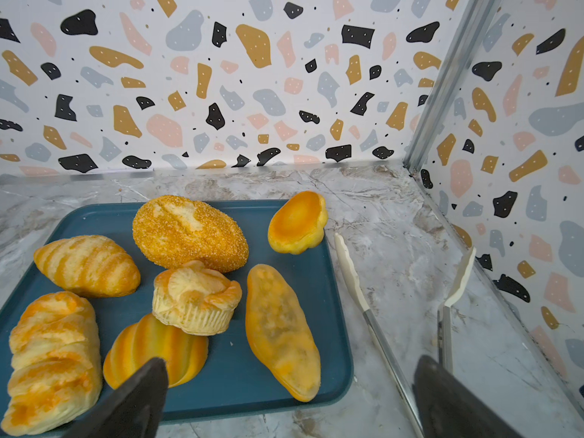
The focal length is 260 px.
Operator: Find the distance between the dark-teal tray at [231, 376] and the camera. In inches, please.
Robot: around 10 in
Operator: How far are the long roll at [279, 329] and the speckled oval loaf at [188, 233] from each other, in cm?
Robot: around 15 cm
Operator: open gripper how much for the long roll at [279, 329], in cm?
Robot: around 6 cm
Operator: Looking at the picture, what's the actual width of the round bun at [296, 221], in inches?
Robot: around 3 in
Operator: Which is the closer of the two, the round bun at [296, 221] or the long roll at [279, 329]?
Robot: the long roll
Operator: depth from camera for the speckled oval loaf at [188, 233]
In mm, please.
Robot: around 305 mm
